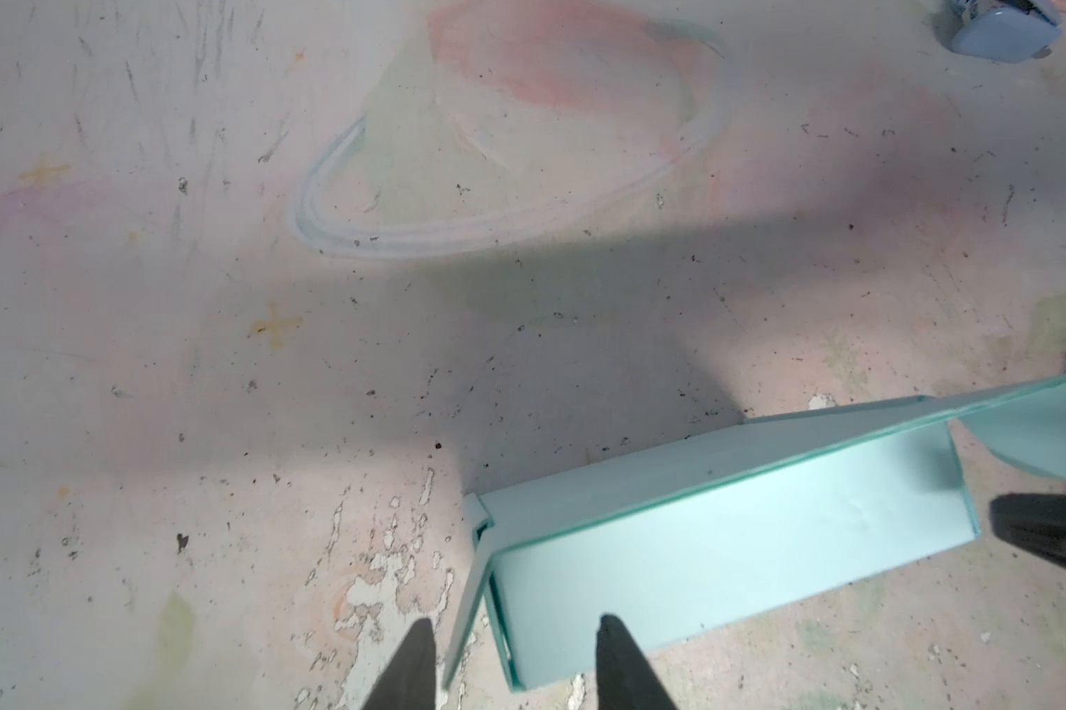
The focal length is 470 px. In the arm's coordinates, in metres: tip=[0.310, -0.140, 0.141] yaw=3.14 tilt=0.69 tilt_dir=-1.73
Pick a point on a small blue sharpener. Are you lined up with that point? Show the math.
Small blue sharpener: pixel (1007, 12)
Where the gripper would land if lowered vertically: (494, 604)
Gap right in the image ≈ 0.319 m
Gap up in the image ≈ 0.288 m
Image right, in the arm's axes = (cos(yaw), sin(yaw)) = (cos(3.14), sin(3.14)) = (-1.000, 0.002)
Image up, in the arm's axes = (-sin(yaw), cos(yaw)) = (-0.002, -1.000)
Move = gap right × image right + gap up × image up = 0.319 × (-1.000, 0.002) + 0.288 × (-0.002, -1.000) = (-0.320, -0.287) m
Target = tip + move = (0.310, -0.140) + (-0.320, -0.287) = (-0.010, -0.427) m
Distance to move = √((-0.320)² + (-0.287)²) = 0.430 m
Lined up (within 0.02 m)? 0.430 ≥ 0.02, so no
